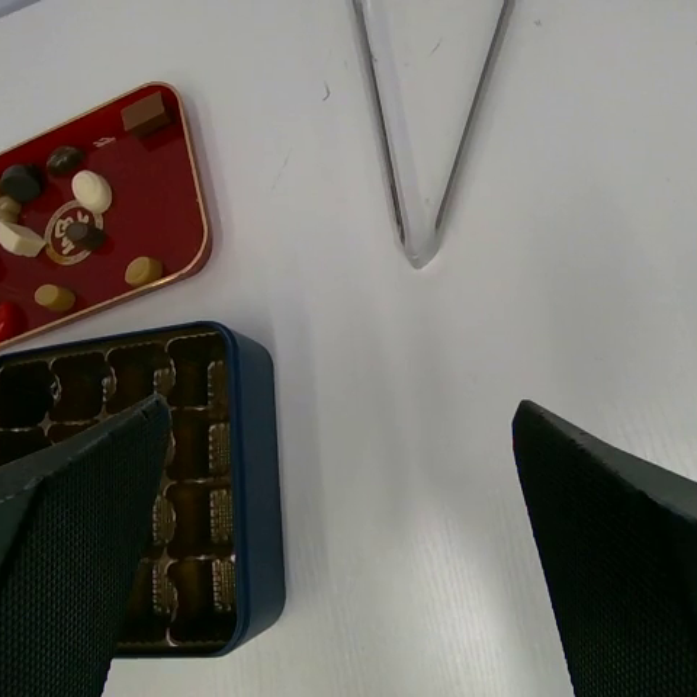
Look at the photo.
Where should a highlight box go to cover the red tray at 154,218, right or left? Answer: left
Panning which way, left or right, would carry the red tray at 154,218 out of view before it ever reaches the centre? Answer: right
